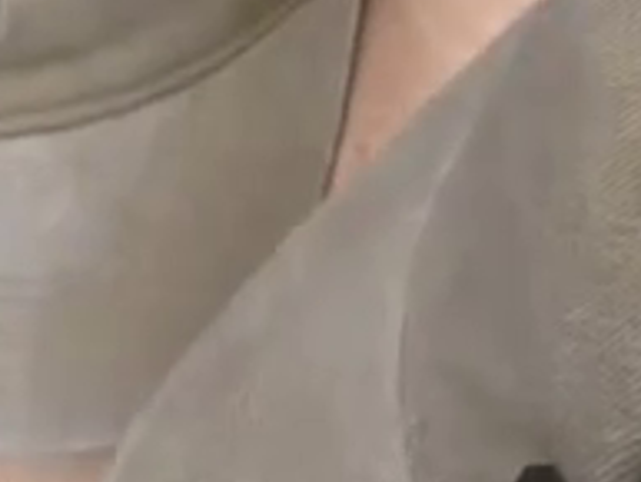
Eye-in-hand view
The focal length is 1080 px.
> Quick one: the surface at column 513, row 360 nearer the lens than the surface at column 366, row 18? Write 1 for yes and 0 for no.
1
> Is the gap between the camera and the surface at column 230, row 4 smaller than 10 centimetres? Write 1 for yes and 0 for no.
0
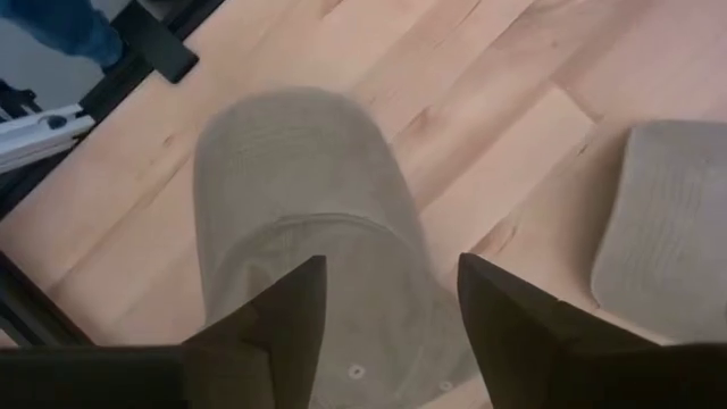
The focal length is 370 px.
> Is the gap between the camera and the surface at column 599, row 61 smaller than 53 centimetres? Write 1 for yes and 0 for no.
1
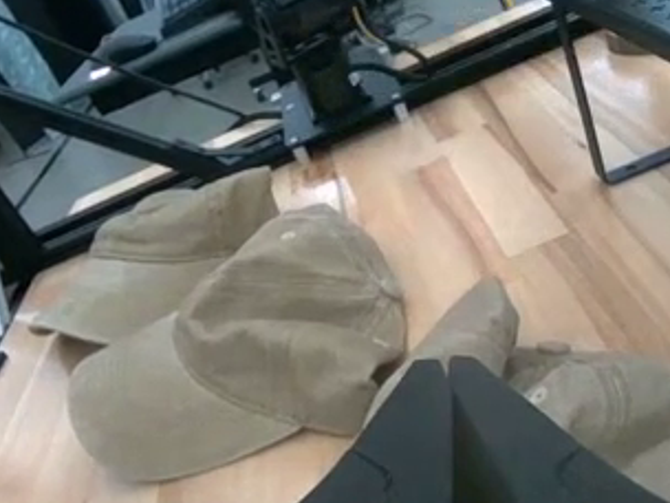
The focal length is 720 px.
> Is the gap between the camera and the surface at column 388, row 177 smaller than 100 centimetres? Write 1 for yes and 0 for no.
1
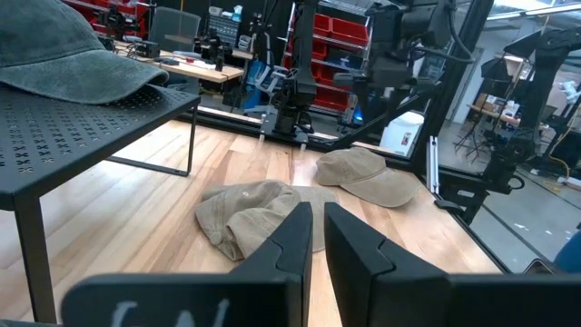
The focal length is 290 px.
> Is the gap between the camera and the surface at column 203, row 66 smaller than 90 centimetres? Write 1 for yes and 0 for no.
0
